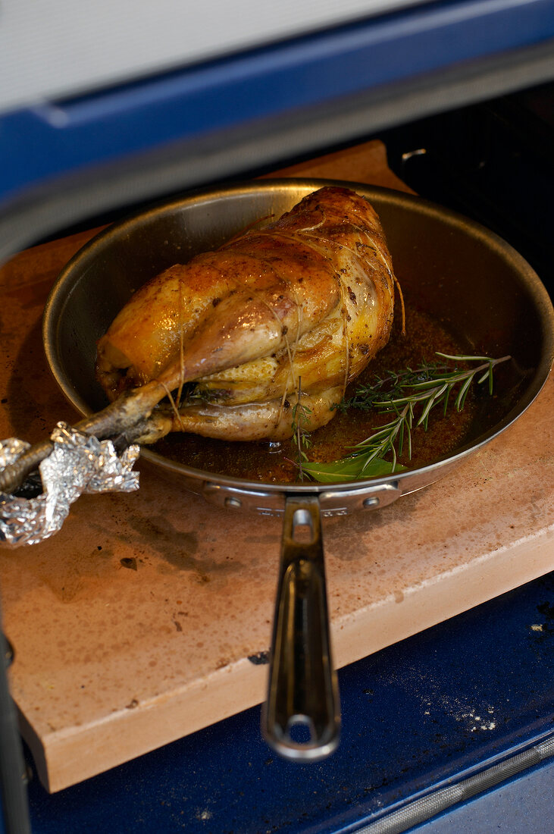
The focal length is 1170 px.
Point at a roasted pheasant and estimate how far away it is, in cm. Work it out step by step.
Position in the image: (257, 327)
Endpoints: (109, 409), (386, 249)
Apparent span = √((386 - 109)² + (409 - 249)²) = 320 px
Actual span ≈ 18.4 cm
Depth = focal length · actual span / apparent span = 1170 · 18.4 / 320 = 67.3 cm
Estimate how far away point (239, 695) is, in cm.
62.2
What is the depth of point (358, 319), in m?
0.702
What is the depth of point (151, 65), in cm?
43.8
